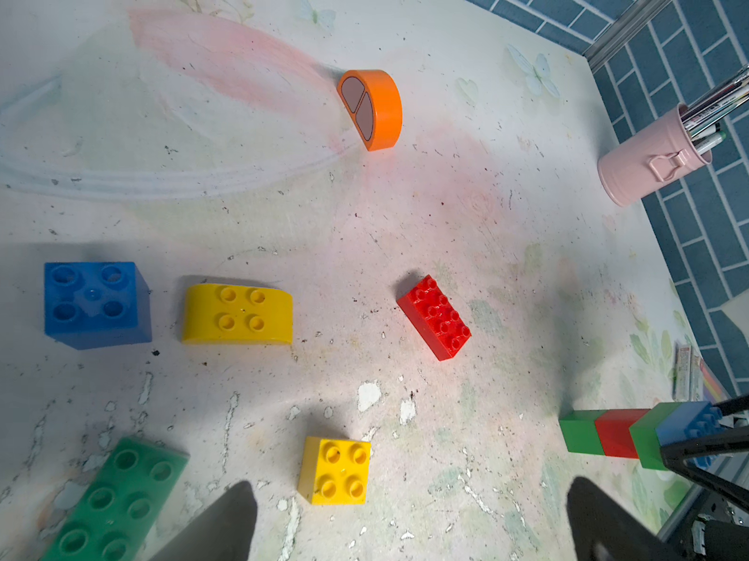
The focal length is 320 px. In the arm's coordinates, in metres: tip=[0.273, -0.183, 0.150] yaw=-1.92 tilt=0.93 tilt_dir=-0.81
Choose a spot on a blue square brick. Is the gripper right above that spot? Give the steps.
Blue square brick: at (95, 304)
Where the gripper would land: (318, 455)
Gap right in the image ~ -0.110 m
Gap up in the image ~ 0.065 m
Image right, in the arm's axes = (cos(yaw), sin(yaw)) = (cos(-1.92), sin(-1.92)) = (-0.342, -0.940)
Image up, in the arm's axes = (-sin(yaw), cos(yaw)) = (0.940, -0.342)
Move = gap right * image right + gap up * image up = -0.110 * (-0.342, -0.940) + 0.065 * (0.940, -0.342) = (0.099, 0.081) m
Target = tip + move = (0.273, -0.183) + (0.099, 0.081) = (0.372, -0.102) m
Length of the move = sqrt(0.099**2 + 0.081**2) = 0.128 m
Lined up (within 0.02 m)? 0.128 >= 0.02, so no
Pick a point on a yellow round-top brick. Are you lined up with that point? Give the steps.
Yellow round-top brick: at (238, 314)
Where the gripper would land: (318, 455)
Gap right in the image ~ -0.050 m
Gap up in the image ~ 0.074 m
Image right, in the arm's axes = (cos(yaw), sin(yaw)) = (cos(-1.92), sin(-1.92)) = (-0.342, -0.940)
Image up, in the arm's axes = (-sin(yaw), cos(yaw)) = (0.940, -0.342)
Move = gap right * image right + gap up * image up = -0.050 * (-0.342, -0.940) + 0.074 * (0.940, -0.342) = (0.087, 0.022) m
Target = tip + move = (0.273, -0.183) + (0.087, 0.022) = (0.360, -0.161) m
Length of the move = sqrt(0.087**2 + 0.022**2) = 0.090 m
Lined up (within 0.02 m)? 0.090 >= 0.02, so no
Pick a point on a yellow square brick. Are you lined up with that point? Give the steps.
Yellow square brick: at (336, 471)
Where the gripper would land: (318, 455)
Gap right in the image ~ 0.011 m
Gap up in the image ~ -0.009 m
Image right, in the arm's axes = (cos(yaw), sin(yaw)) = (cos(-1.92), sin(-1.92)) = (-0.342, -0.940)
Image up, in the arm's axes = (-sin(yaw), cos(yaw)) = (0.940, -0.342)
Move = gap right * image right + gap up * image up = 0.011 * (-0.342, -0.940) + (-0.009) * (0.940, -0.342) = (-0.012, -0.007) m
Target = tip + move = (0.273, -0.183) + (-0.012, -0.007) = (0.261, -0.190) m
Length of the move = sqrt((-0.012)**2 + (-0.007)**2) = 0.014 m
Lined up (within 0.02 m)? 0.014 < 0.02, so yes
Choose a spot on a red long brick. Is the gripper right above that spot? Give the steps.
Red long brick: at (434, 319)
Where the gripper would land: (318, 455)
Gap right in the image ~ 0.092 m
Gap up in the image ~ 0.090 m
Image right, in the arm's axes = (cos(yaw), sin(yaw)) = (cos(-1.92), sin(-1.92)) = (-0.342, -0.940)
Image up, in the arm's axes = (-sin(yaw), cos(yaw)) = (0.940, -0.342)
Move = gap right * image right + gap up * image up = 0.092 * (-0.342, -0.940) + 0.090 * (0.940, -0.342) = (0.053, -0.117) m
Target = tip + move = (0.273, -0.183) + (0.053, -0.117) = (0.326, -0.300) m
Length of the move = sqrt(0.053**2 + (-0.117)**2) = 0.128 m
Lined up (within 0.02 m)? 0.128 >= 0.02, so no
